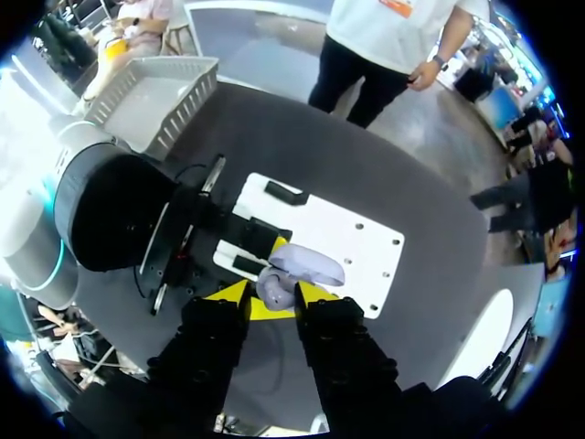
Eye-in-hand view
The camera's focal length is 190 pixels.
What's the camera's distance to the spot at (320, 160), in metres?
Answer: I'd say 0.325m.
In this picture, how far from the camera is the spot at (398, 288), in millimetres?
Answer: It's 289mm away.
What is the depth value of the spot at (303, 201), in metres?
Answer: Roughly 0.274m.
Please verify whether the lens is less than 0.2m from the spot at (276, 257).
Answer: yes
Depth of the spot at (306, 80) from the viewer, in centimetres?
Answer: 117.7cm or so.
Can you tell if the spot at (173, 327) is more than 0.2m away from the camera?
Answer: yes
